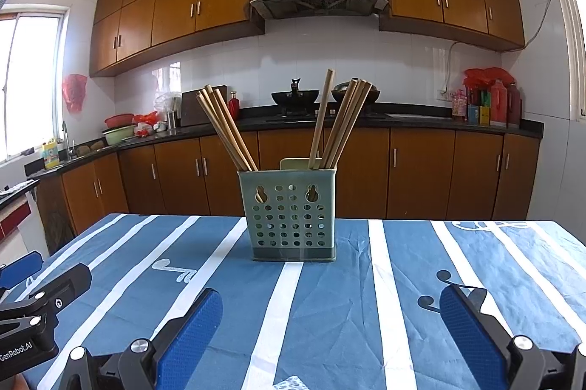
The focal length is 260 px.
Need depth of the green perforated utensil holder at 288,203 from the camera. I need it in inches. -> It's roughly 13.9 inches from the lens.
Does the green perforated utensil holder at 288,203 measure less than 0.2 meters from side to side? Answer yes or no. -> Yes
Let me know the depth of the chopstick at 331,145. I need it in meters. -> 0.313 meters or so.
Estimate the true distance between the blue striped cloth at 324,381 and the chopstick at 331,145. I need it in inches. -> That's roughly 10.2 inches.
